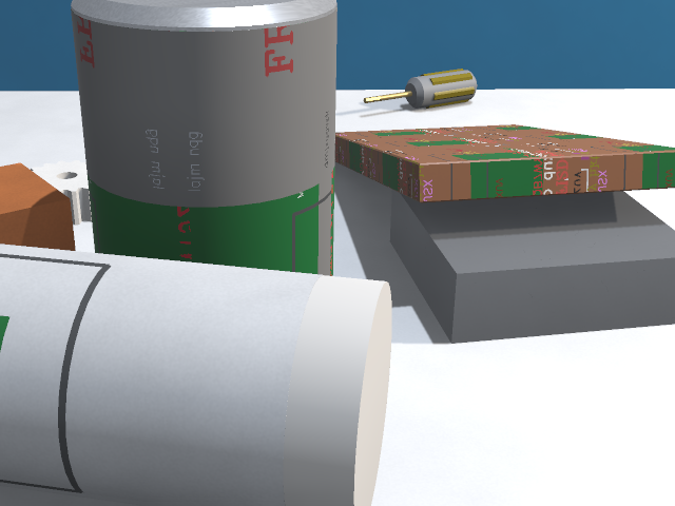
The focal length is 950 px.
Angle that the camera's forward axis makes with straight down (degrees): 65
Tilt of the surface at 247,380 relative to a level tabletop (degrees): 50
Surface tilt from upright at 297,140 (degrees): 0
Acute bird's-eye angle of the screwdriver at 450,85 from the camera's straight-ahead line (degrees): 58
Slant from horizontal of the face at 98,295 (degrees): 20
